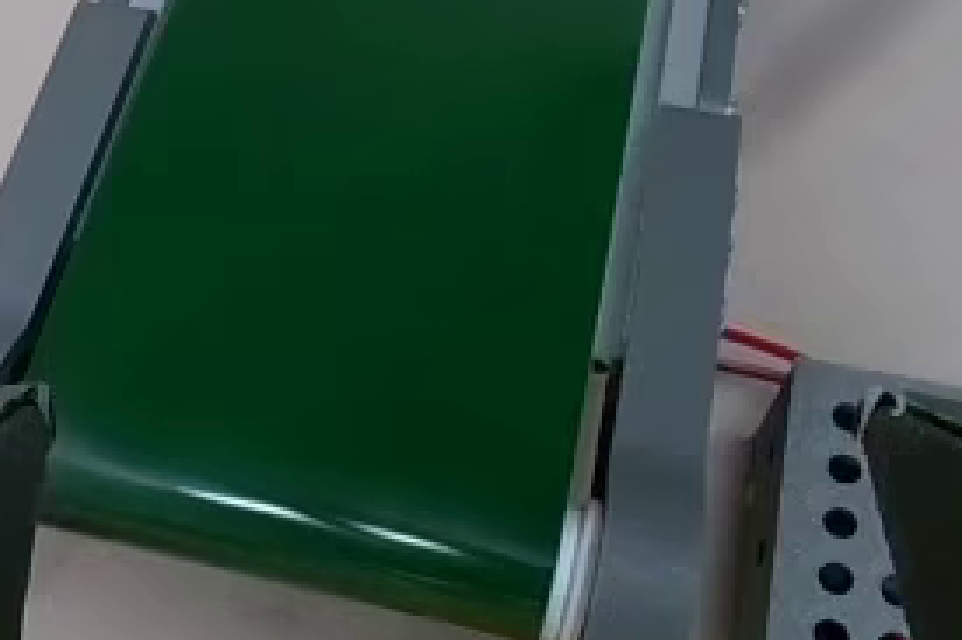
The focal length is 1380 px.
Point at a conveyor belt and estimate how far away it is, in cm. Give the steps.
Location: (316, 344)
Opposite edges: (138, 85), (622, 163)
Span in the image = sqrt((622 - 138)^2 + (163 - 85)^2) = 490 px
Real span: about 7.7 cm
Depth = focal length * real span / span in the image = 1380 * 7.7 / 490 = 21.7 cm
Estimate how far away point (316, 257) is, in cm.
20.5
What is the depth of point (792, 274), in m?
0.273
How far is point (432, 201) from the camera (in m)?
0.210
